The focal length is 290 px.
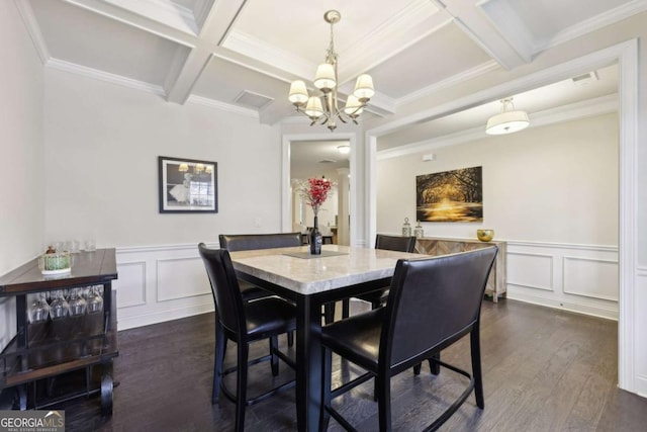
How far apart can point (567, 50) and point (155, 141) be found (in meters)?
3.85

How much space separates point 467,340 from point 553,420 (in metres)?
1.04

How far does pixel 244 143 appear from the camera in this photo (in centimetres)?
379

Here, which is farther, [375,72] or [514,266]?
[514,266]

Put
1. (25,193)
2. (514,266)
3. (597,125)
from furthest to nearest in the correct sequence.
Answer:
1. (514,266)
2. (597,125)
3. (25,193)

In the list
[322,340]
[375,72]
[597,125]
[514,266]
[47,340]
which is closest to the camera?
[322,340]

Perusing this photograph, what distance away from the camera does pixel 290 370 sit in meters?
2.18

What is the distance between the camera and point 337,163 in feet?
23.9

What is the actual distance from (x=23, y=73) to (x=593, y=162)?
18.1 feet

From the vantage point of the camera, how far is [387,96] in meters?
3.28

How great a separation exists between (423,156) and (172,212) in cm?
417

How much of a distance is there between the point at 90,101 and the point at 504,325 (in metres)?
4.81

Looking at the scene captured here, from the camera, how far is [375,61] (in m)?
2.36

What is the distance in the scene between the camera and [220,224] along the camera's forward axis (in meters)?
3.62

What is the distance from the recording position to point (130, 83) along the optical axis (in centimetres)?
298

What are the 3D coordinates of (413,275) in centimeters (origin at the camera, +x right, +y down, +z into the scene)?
(35, 23, 111)

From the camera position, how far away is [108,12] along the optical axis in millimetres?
1809

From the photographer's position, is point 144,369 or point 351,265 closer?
point 351,265

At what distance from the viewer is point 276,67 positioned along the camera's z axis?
96.2 inches

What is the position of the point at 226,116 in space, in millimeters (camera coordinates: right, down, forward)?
(-1225, -1257, 3643)

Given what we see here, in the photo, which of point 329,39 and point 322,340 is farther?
point 329,39

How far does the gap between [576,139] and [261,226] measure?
13.6 ft

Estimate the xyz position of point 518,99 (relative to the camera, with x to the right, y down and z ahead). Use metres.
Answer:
(2.29, -1.37, 3.37)
